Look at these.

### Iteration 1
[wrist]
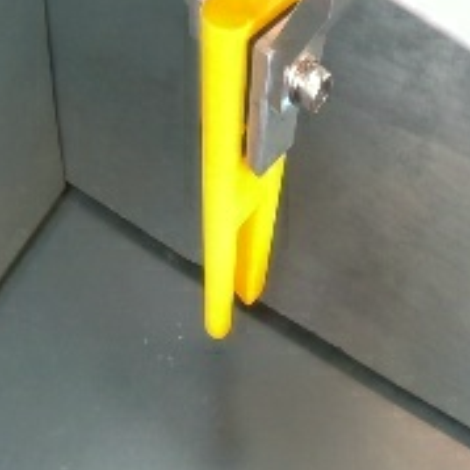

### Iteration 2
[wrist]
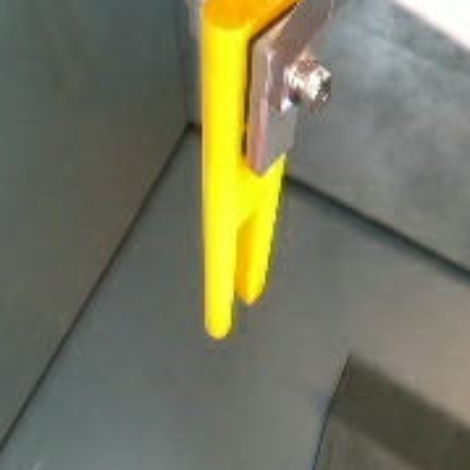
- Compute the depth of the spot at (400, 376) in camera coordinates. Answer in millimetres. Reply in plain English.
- Seen from the camera, the spot at (400, 376) lies at a depth of 345 mm.
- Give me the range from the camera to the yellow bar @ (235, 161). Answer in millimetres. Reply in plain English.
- From where the picture was taken, the yellow bar @ (235, 161) is about 148 mm away.
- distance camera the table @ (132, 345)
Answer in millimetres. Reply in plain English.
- The distance from the camera to the table @ (132, 345) is 338 mm.
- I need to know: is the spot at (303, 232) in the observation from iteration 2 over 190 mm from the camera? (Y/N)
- Y
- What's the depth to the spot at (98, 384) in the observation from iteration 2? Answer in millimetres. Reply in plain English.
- From the lens, the spot at (98, 384) in the observation from iteration 2 is about 323 mm away.
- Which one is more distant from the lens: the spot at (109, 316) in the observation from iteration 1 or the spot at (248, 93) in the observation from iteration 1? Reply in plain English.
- As for the spot at (109, 316) in the observation from iteration 1 and the spot at (248, 93) in the observation from iteration 1, the farther away is the spot at (109, 316) in the observation from iteration 1.
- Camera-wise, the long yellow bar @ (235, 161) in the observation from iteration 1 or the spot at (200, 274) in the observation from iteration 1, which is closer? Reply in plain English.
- The long yellow bar @ (235, 161) in the observation from iteration 1 and the spot at (200, 274) in the observation from iteration 1 differ in depth, and the closer of them is the long yellow bar @ (235, 161) in the observation from iteration 1.
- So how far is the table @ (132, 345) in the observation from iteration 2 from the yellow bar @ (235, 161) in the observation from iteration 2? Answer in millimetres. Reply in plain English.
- The straight-line distance between the table @ (132, 345) in the observation from iteration 2 and the yellow bar @ (235, 161) in the observation from iteration 2 is 226 mm.
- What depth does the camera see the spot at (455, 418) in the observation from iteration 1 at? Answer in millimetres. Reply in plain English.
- The distance between the lens and the spot at (455, 418) in the observation from iteration 1 is 272 mm.
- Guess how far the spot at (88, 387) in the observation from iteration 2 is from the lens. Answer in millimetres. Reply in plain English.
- Seen from the camera, the spot at (88, 387) in the observation from iteration 2 lies at a depth of 322 mm.
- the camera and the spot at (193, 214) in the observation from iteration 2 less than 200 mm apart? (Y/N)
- N
